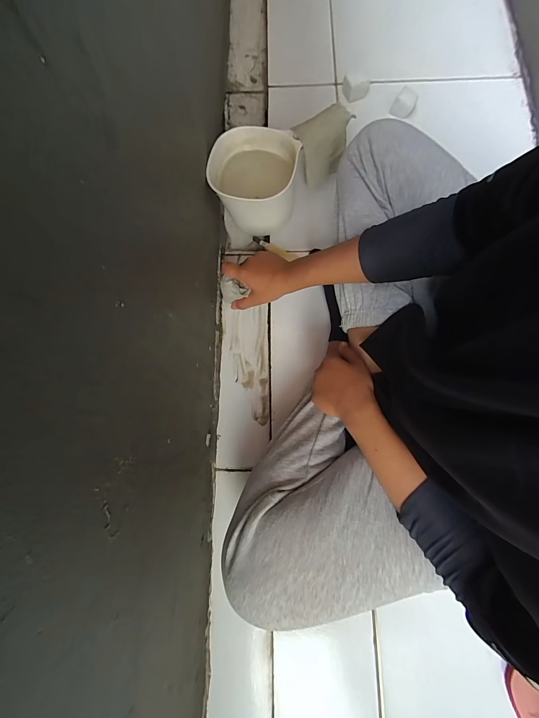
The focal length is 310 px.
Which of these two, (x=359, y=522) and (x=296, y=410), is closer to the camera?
(x=359, y=522)

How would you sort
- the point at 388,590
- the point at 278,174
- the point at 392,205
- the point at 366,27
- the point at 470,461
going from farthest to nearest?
the point at 366,27 > the point at 278,174 > the point at 392,205 > the point at 388,590 > the point at 470,461

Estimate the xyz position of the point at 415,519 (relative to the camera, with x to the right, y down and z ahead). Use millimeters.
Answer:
(153, 168, 328)

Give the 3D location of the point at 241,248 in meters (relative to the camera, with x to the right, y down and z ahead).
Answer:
(-0.054, -0.214, 0.608)

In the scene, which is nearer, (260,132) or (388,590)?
(388,590)

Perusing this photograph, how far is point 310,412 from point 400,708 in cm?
46.2

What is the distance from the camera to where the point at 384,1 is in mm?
807

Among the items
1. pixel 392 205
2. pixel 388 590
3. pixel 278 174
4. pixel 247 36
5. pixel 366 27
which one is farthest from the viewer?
pixel 366 27

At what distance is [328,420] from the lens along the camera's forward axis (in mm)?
428

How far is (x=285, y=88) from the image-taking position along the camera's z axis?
686mm

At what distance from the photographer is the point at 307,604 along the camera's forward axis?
0.336m

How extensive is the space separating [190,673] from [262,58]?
3.682 ft

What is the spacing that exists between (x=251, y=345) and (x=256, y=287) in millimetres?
116

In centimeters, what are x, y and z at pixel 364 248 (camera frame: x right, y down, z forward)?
(12.1, -14.2, 40.1)

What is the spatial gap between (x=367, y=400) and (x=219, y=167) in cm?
46.3

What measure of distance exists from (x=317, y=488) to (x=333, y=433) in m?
0.077

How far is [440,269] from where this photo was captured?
0.343 meters

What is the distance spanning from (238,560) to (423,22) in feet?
4.360

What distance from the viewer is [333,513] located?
13.79 inches

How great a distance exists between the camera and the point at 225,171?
0.561 meters

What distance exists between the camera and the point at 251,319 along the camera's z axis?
22.89 inches

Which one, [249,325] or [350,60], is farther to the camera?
[350,60]

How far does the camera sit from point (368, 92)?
26.28 inches
